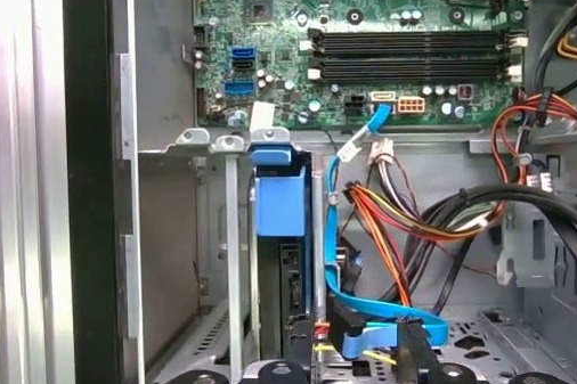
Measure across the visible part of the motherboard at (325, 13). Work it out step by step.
Actual size ~ 24.7 cm
Edge pixels: (195, 13), (525, 13)
Size in the image = 525 - 195 = 330 px
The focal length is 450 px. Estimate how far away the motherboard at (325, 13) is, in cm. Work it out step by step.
Depth = focal length * actual size / size in the image = 450 * 24.7 / 330 = 33.7 cm
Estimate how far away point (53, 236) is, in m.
0.367
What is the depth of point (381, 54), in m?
0.333
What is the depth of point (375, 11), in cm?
33.7
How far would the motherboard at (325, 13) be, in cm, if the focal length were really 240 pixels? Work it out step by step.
Depth = focal length * actual size / size in the image = 240 * 24.7 / 330 = 18.0 cm
